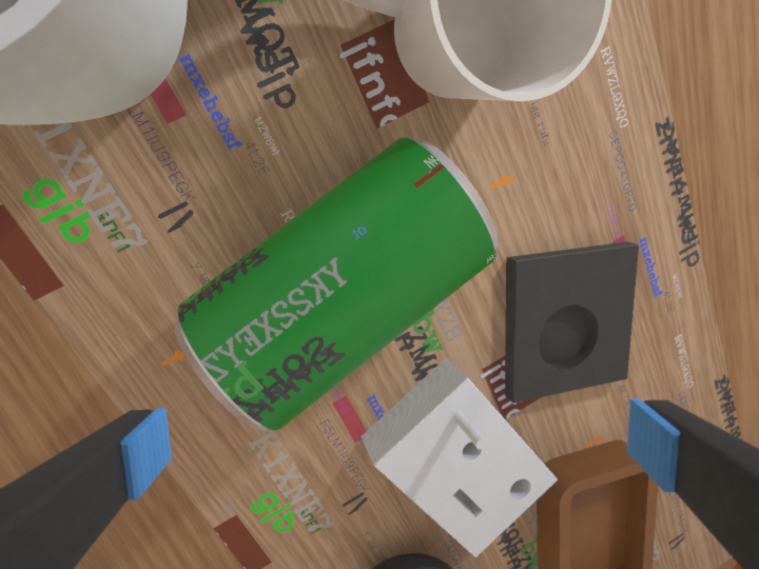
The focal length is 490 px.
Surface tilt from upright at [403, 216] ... 64°
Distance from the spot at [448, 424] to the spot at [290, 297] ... 12.0cm
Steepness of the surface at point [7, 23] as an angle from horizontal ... 0°
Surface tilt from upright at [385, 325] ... 63°
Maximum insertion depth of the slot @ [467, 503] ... 1.0cm
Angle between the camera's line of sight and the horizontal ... 68°
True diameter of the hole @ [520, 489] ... 1.3cm
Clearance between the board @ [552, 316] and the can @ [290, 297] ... 3.7cm
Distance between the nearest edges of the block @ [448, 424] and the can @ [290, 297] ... 5.0cm
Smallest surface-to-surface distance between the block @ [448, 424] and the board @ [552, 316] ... 1.0cm
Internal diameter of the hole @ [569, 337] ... 3.9cm
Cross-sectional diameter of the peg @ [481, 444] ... 0.6cm
